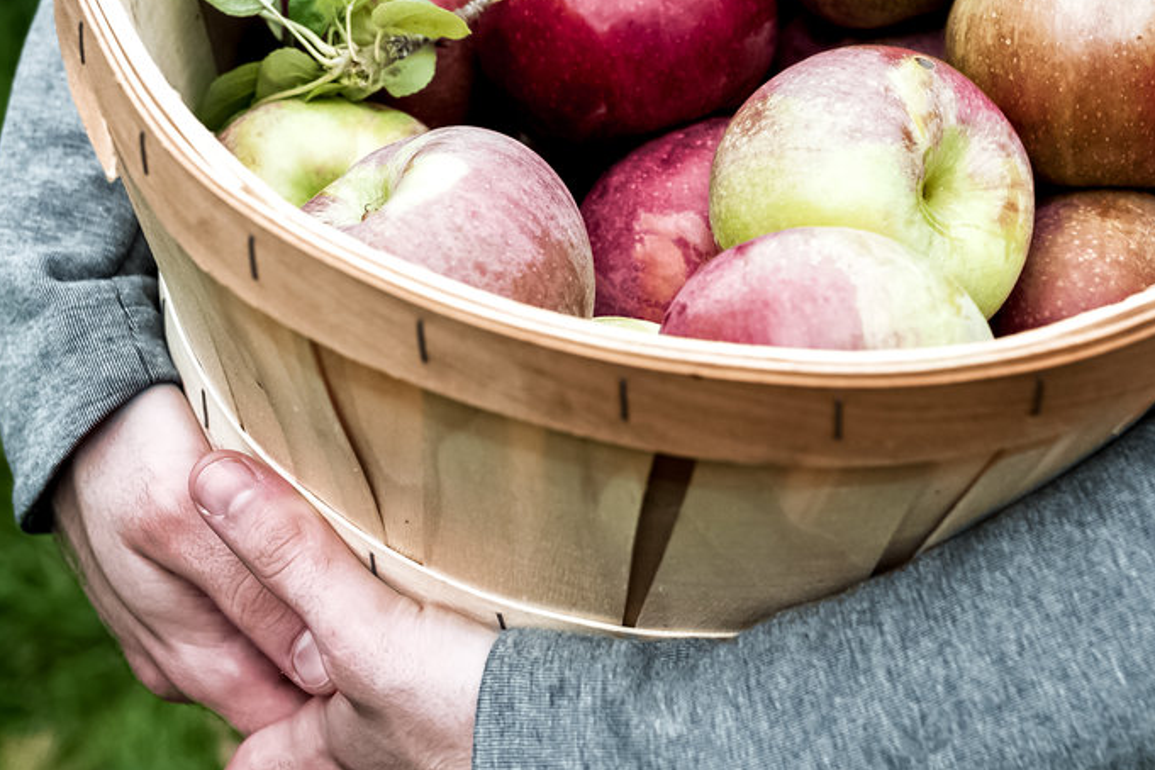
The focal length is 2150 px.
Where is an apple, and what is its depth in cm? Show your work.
Pixel: (881, 165)
Edge pixels: (731, 124), (1033, 202)
Size in the image = √((1033 − 731)² + (202 − 124)²) = 312 px
Real size ≈ 7.2 cm
Depth = focal length × real size / size in the image = 2150 × 7.2 / 312 = 49.6 cm
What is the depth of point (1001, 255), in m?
0.498
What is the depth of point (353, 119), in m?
0.529
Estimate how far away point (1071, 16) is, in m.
0.509
